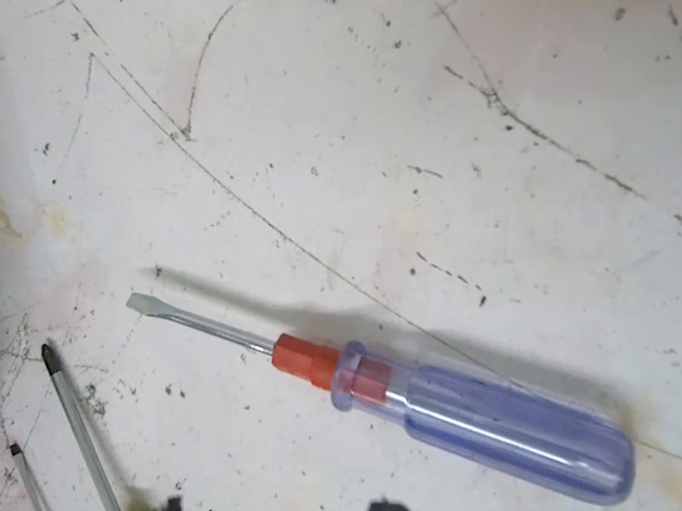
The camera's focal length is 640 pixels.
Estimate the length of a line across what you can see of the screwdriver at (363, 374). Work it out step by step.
Actual span ≈ 16.8 cm
Opposite edges: (137, 292), (634, 472)
Span in pixels = sqrt((634 - 137)^2 + (472 - 292)^2) = 529 px
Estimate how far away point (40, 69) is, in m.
0.272
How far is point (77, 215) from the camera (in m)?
0.266
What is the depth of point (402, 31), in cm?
20.2
